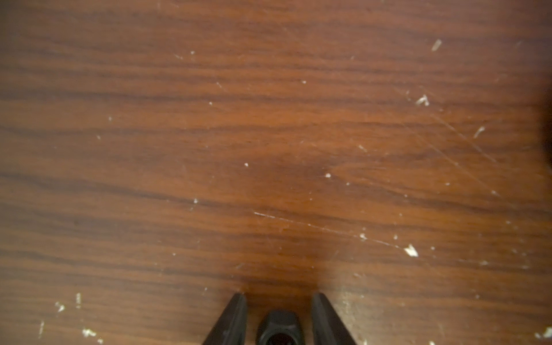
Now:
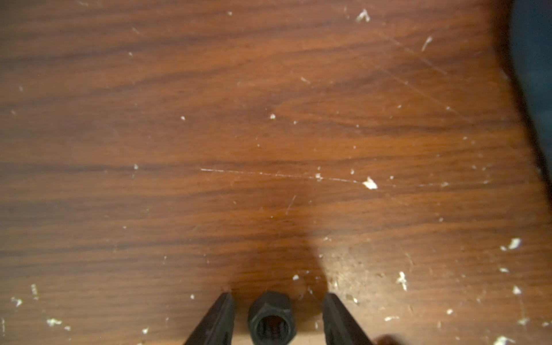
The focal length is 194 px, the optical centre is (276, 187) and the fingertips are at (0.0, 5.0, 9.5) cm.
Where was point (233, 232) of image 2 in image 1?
[274, 275]
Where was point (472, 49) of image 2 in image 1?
[522, 143]
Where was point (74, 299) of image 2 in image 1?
[113, 314]
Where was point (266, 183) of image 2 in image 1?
[313, 235]
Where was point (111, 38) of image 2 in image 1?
[197, 88]
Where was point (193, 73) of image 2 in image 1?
[262, 127]
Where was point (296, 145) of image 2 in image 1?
[346, 205]
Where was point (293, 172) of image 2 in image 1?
[339, 229]
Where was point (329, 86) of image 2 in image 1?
[384, 156]
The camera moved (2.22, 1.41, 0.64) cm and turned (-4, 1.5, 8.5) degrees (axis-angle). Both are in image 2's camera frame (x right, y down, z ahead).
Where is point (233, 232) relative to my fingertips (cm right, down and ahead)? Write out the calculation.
Same point in image 1: (274, 275)
Lens distortion: small
Corrected for the turn = (274, 275) rotated by (4, -1.5, -8.5) degrees = (281, 259)
Shift in x = 281 - 233 = 48 px
Pixels from centre = 281 - 276 = 5 px
Depth = (focal length * move right - pixels from centre * move ahead) / shift = (194 * 2.22 - 5 * 0.64) / 48 = (430.68 - 3.2) / 48 = 427.48 / 48 = 8.9 cm
Right of the camera: about -2.0 cm
Down from the camera: about 1.9 cm
From the fingertips = (right, down, depth) - fingertips = (-2.0, 1.9, 8.9) - (0.0, 5.0, 9.5) = (-2.0, -3.1, -0.6) cm
If I closed now, would that point be between the fingertips? no
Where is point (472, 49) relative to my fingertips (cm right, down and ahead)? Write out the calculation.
Same point in image 1: (522, 143)
Lens distortion: small, but non-square pixels can throw off triangulation
Depth by eye: about 8.5 cm
Right of the camera: about 8.6 cm
Down from the camera: about -5.7 cm
From the fingertips = (right, down, depth) - fingertips = (8.6, -5.7, 8.5) - (0.0, 5.0, 9.5) = (8.6, -10.7, -1.0) cm
If I closed now, would that point be between the fingertips? no
